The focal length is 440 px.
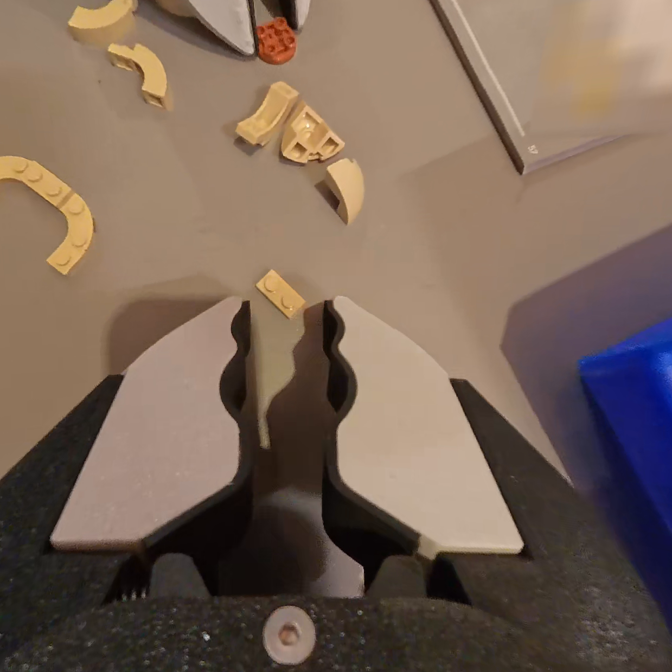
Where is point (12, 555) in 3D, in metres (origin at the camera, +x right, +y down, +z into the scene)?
(-0.045, 0.030, 0.056)

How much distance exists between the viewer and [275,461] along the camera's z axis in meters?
0.141

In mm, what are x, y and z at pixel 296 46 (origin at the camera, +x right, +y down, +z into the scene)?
(-16, -108, 163)

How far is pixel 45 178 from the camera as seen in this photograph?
13.5 cm

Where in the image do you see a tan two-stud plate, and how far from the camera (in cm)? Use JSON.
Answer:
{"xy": [279, 292], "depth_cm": 14.6}

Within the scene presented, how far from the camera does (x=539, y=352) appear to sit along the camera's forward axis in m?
0.163

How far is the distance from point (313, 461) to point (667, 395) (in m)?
0.095

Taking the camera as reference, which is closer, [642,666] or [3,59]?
[642,666]

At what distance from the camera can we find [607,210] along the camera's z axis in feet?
0.575

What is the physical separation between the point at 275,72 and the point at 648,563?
214 millimetres

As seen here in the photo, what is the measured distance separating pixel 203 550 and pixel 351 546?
0.025 metres

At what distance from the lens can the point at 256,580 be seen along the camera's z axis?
0.135 m

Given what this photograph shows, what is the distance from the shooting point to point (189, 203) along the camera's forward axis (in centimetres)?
14.8

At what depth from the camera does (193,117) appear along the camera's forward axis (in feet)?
0.501

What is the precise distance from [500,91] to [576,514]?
6.15 inches

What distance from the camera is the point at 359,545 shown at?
0.074 metres
